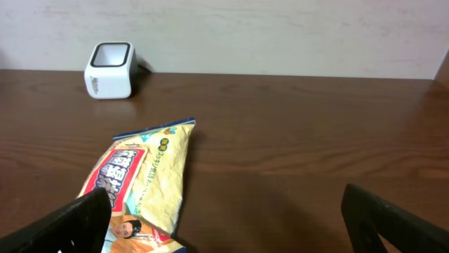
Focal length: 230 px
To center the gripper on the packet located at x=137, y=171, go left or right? left
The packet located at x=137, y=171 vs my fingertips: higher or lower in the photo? higher
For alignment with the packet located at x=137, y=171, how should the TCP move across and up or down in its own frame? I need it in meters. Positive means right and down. -0.09, 0.08
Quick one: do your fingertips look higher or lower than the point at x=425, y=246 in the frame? higher
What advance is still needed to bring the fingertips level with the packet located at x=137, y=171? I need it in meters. 0.13
